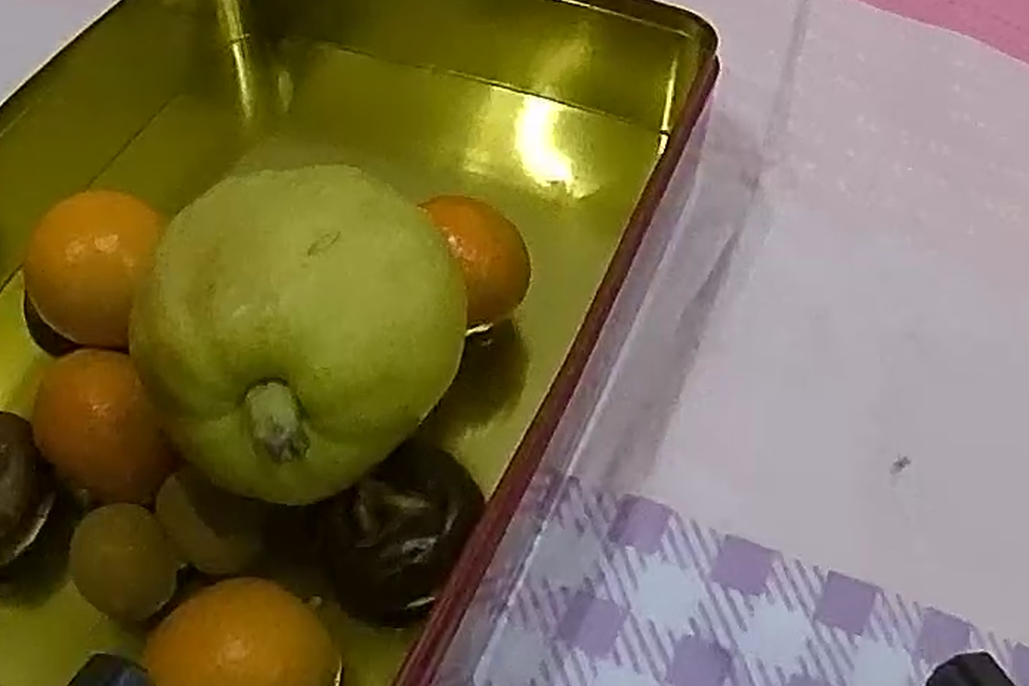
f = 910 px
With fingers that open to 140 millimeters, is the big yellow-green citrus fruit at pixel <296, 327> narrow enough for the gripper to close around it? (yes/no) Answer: Yes
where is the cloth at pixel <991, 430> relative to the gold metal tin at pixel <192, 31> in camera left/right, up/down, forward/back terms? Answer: Right by 233 millimeters, then down by 130 millimeters, then back by 53 millimeters
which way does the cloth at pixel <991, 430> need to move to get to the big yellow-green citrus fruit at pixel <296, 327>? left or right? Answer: Left
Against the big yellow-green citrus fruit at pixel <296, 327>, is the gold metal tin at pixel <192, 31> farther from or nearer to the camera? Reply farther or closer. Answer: Farther
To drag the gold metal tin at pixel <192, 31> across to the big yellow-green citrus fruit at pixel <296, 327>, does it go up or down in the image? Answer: Down
